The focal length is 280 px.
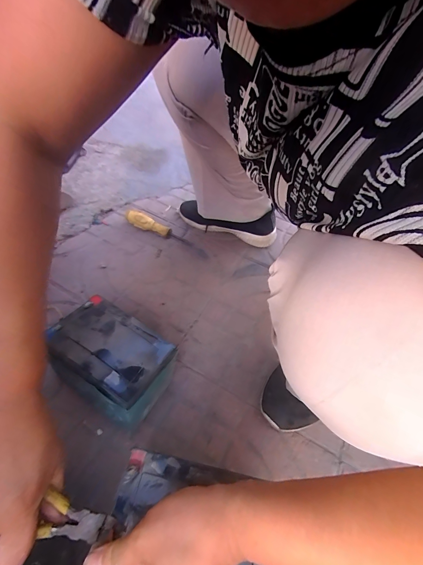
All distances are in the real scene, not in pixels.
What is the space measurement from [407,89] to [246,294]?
1.649 ft

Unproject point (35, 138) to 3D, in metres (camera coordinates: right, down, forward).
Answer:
(-0.124, -0.101, 0.198)

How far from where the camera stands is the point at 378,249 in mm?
115

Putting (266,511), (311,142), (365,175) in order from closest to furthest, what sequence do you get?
1. (365,175)
2. (311,142)
3. (266,511)

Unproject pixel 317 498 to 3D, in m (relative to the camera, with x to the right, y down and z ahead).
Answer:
(0.074, 0.151, 0.197)

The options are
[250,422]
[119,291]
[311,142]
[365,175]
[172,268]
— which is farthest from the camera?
[172,268]

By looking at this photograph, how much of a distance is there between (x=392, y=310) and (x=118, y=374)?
308 millimetres

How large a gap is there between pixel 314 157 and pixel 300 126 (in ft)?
0.074

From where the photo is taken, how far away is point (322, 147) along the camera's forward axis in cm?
14.4

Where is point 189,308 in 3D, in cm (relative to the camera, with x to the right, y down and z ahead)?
(-4.4, 5.0, 55.2)

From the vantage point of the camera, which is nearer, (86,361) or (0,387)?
(0,387)

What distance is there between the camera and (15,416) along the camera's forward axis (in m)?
0.221

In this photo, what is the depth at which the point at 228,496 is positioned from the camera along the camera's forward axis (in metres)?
0.213

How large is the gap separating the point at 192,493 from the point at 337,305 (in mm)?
194

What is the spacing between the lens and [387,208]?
0.112 meters

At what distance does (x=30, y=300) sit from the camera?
0.224m

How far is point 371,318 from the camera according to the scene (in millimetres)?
112

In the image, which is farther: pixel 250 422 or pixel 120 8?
pixel 250 422

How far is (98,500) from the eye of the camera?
340mm

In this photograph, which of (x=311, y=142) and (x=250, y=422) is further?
(x=250, y=422)

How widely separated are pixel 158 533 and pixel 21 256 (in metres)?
0.224

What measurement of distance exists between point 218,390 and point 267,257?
0.353m

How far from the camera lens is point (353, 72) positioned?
0.387ft
